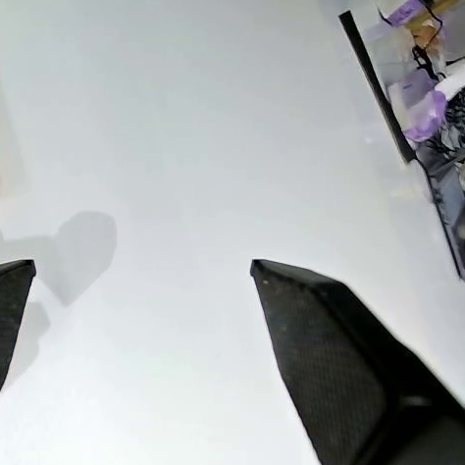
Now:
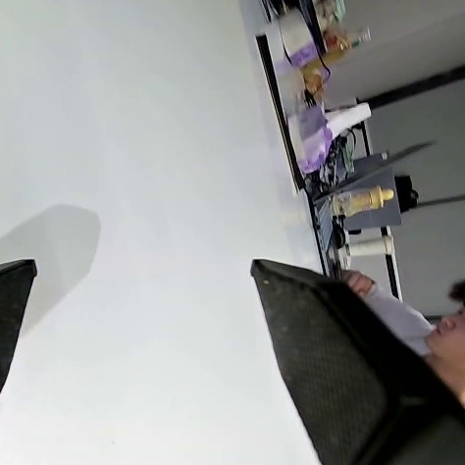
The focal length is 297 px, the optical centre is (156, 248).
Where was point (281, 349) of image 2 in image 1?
on the gripper
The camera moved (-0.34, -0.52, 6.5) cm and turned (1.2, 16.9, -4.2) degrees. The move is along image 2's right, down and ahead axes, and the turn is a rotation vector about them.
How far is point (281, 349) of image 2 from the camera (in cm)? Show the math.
In image 1: it moves with the camera, so can't triangulate
Depth: about 8.3 cm
